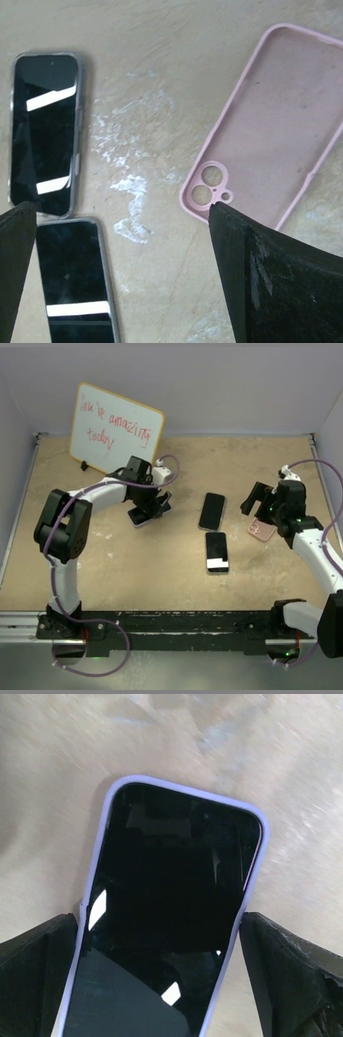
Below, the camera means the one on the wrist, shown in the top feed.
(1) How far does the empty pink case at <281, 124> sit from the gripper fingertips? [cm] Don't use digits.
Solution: Fifteen centimetres
